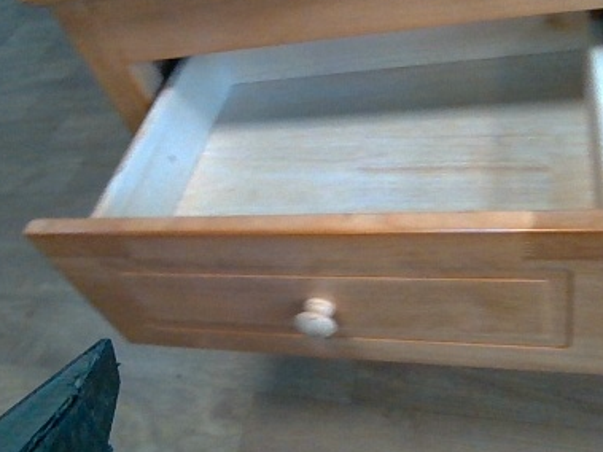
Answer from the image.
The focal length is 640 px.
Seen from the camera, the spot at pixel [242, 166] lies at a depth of 22.0 inches.
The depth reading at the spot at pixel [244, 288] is 15.6 inches.
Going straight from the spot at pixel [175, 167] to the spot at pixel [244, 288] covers 7.6 inches.
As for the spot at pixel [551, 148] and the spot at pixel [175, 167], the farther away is the spot at pixel [175, 167].
